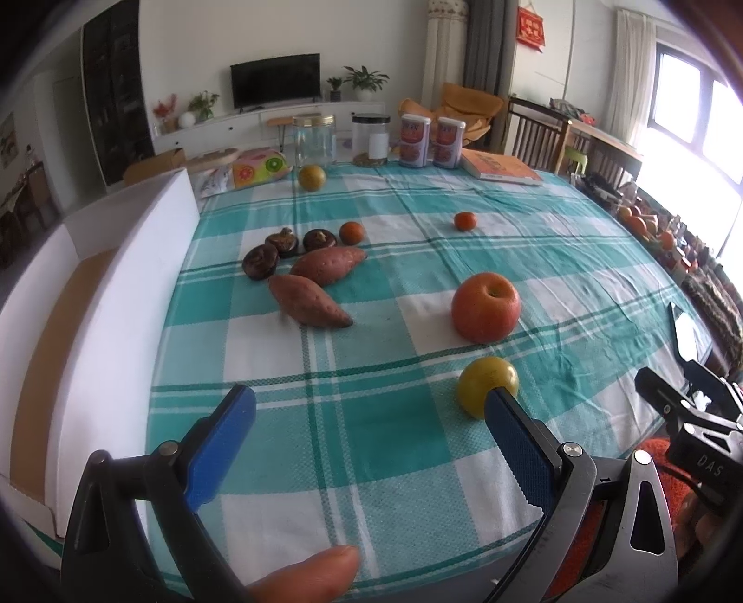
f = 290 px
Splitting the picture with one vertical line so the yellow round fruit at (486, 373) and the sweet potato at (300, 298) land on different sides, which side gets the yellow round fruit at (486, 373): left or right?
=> right
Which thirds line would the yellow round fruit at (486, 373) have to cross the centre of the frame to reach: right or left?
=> left
